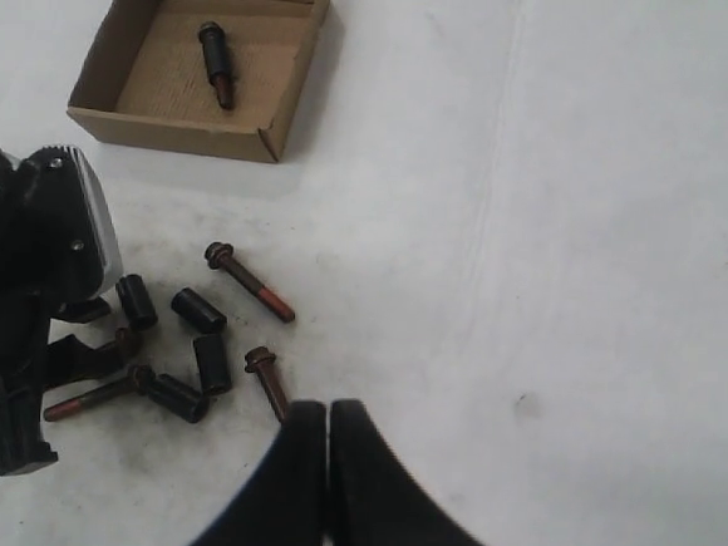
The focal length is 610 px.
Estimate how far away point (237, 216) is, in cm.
42.6
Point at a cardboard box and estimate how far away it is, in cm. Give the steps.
Position in the image: (170, 136)
Endpoints: (87, 56), (304, 83)
Span in pixels = √((304 - 87)² + (83 - 56)²) = 219 px
Actual span ≈ 16.5 cm
Distance from the camera = focal length · actual span / span in pixels = 610 · 16.5 / 219 = 46.0 cm
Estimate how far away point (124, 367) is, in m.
0.397
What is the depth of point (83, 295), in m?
0.279
